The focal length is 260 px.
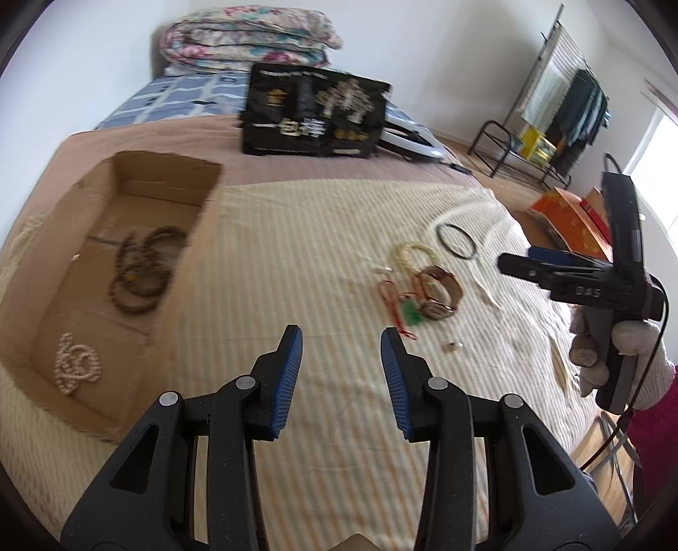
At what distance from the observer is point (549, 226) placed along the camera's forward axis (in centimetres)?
131.7

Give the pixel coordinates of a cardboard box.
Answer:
[64,237]

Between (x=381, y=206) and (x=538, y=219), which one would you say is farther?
(x=538, y=219)

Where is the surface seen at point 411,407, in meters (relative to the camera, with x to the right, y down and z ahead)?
(0.021, 0.042, 0.068)

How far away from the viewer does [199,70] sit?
2.309 feet

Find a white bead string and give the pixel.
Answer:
[76, 365]

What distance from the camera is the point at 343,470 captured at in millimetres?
152

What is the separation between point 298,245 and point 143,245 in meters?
0.168

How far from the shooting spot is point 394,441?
17.4cm

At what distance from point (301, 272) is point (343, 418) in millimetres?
140

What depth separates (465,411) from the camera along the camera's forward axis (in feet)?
0.197

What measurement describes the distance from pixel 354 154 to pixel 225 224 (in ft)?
0.906

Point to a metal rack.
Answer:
(506,157)

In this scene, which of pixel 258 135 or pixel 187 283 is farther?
pixel 258 135

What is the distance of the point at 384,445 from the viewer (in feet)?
0.562

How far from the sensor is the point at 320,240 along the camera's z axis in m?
0.289

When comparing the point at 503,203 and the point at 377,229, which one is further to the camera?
the point at 503,203

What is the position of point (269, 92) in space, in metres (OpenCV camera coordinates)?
(-0.103, -0.256, 0.311)

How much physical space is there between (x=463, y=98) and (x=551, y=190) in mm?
996

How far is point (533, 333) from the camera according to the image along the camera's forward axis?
0.954ft
